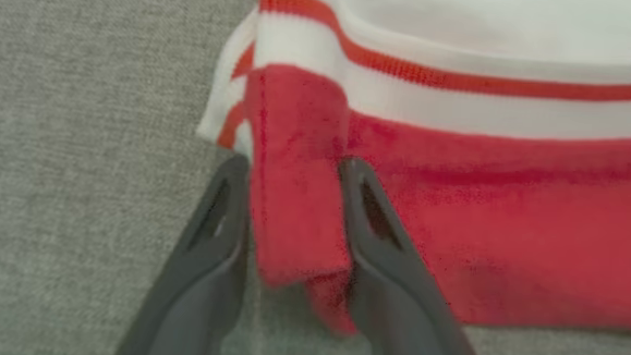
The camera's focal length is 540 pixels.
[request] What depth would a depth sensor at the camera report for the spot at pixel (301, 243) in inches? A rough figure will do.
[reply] about 3 in
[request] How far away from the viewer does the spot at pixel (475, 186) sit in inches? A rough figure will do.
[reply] about 5 in
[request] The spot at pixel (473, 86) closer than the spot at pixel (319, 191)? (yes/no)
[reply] no
